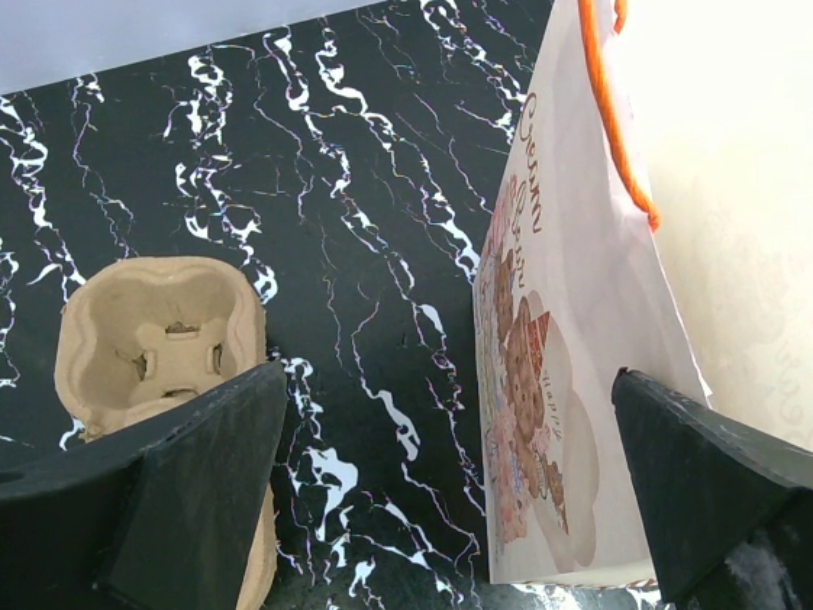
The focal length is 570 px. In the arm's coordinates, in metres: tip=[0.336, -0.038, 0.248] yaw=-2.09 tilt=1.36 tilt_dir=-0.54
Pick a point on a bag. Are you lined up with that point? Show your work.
Bag: pixel (771, 138)
Where the gripper would land, going straight down: (422, 518)
Gap right in the image ≈ 0.135 m
Gap up in the image ≈ 0.123 m
Image right, in the arm's axes = (cos(yaw), sin(yaw)) = (cos(-2.09), sin(-2.09)) = (-0.496, -0.868)
Image up, in the arm's axes = (-sin(yaw), cos(yaw)) = (0.868, -0.496)
Move = gap right × image right + gap up × image up = 0.135 × (-0.496, -0.868) + 0.123 × (0.868, -0.496) = (0.040, -0.178) m
New position = tip + move = (0.336, -0.038) + (0.040, -0.178) = (0.376, -0.216) m
Length of the move = √(0.040² + (-0.178)²) = 0.182 m
Lined up (within 0.02 m)? 0.182 ≥ 0.02, so no
